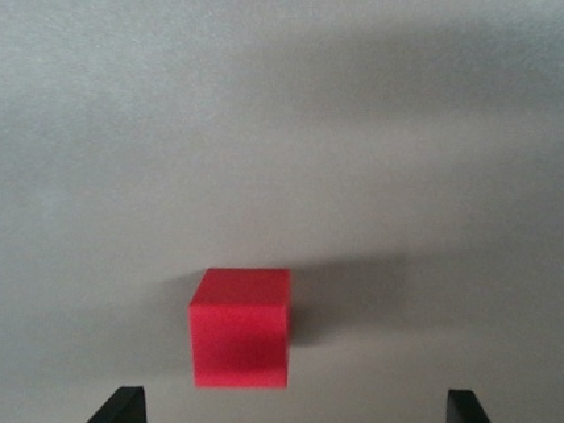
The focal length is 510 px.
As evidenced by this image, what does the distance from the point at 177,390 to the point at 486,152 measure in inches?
6.77

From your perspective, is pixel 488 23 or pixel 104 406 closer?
pixel 104 406

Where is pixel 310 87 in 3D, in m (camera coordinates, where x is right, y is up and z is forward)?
(0.011, 0.047, 0.197)

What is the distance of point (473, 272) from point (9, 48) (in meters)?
0.20

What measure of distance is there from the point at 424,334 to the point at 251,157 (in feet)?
0.35

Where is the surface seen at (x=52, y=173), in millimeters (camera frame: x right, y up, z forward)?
(-93, 15, 216)

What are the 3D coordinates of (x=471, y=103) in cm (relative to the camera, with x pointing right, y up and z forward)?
(7.3, 4.2, 19.2)

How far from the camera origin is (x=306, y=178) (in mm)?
206

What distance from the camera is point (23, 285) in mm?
231

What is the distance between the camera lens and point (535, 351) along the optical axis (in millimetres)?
216

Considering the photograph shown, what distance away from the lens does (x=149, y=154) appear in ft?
0.69

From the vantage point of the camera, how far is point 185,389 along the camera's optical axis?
9.32 inches

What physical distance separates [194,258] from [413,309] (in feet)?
0.32

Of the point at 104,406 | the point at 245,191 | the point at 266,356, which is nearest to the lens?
the point at 104,406

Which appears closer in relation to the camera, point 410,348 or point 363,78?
point 363,78

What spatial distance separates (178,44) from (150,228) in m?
0.07

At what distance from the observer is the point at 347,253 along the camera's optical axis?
21.3 centimetres

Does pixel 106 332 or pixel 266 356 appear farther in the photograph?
pixel 106 332

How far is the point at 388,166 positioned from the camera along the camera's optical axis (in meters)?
0.20

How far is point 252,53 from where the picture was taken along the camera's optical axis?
0.20 metres

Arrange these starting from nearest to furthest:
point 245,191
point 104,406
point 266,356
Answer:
point 104,406 < point 266,356 < point 245,191

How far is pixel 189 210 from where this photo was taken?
21.5 centimetres

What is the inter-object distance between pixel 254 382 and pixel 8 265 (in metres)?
0.12
